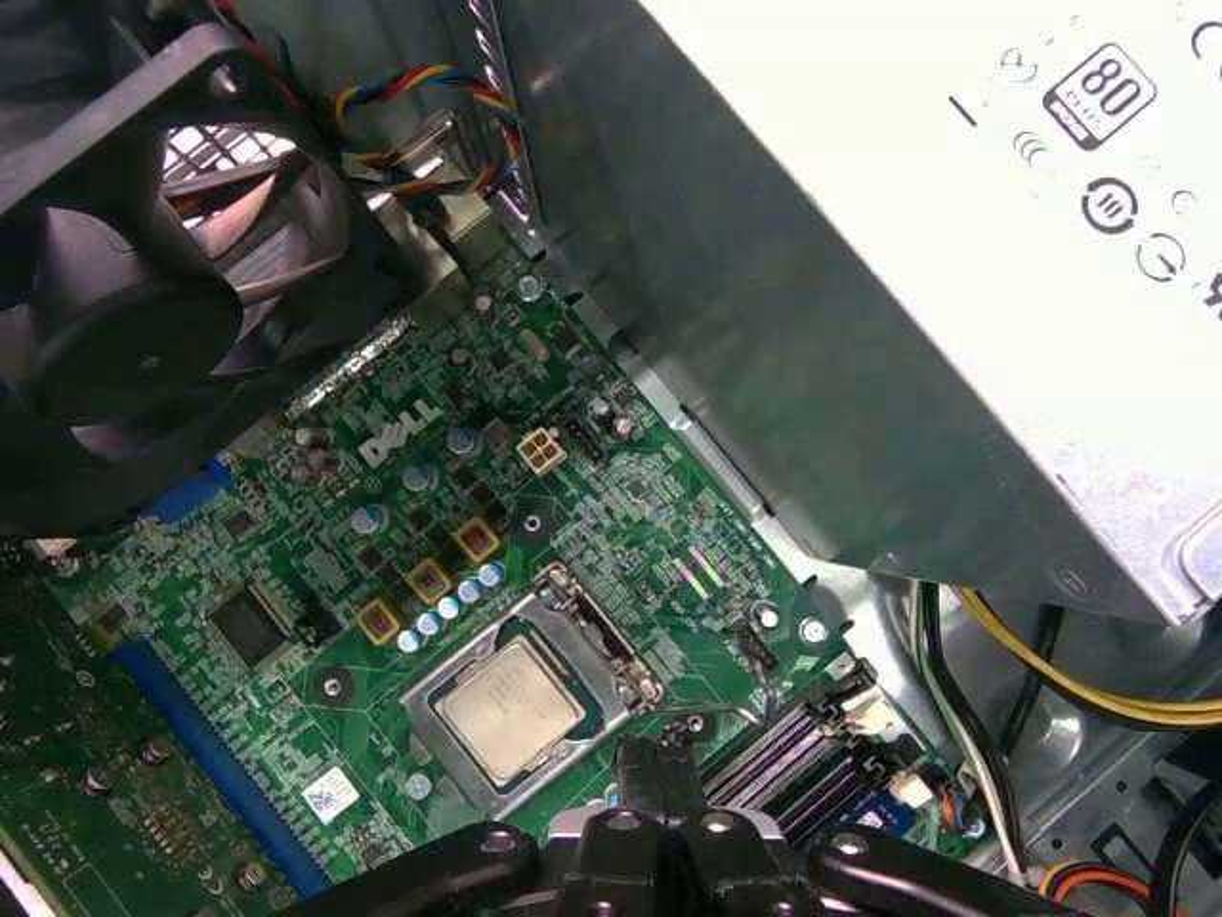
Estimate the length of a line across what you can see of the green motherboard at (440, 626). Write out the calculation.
True size ≈ 16.0 cm
Edge pixels: (247, 771), (683, 445)
Apparent size = √((683 − 247)² + (771 − 445)²) = 544 px
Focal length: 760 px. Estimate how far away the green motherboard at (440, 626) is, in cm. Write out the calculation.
Depth = focal length × true size / apparent size = 760 × 16.0 / 544 = 22.4 cm
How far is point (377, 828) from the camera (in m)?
0.218
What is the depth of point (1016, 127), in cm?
8.7
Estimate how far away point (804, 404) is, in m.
0.138
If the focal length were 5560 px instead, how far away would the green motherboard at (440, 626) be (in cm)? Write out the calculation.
Depth = focal length × true size / apparent size = 5560 × 16.0 / 544 = 163.5 cm
